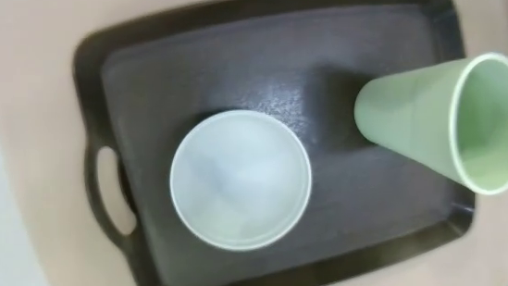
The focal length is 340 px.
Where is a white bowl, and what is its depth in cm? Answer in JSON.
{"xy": [240, 180], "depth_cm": 30.3}
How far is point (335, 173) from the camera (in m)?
0.331
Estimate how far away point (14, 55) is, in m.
0.253
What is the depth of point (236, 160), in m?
0.300
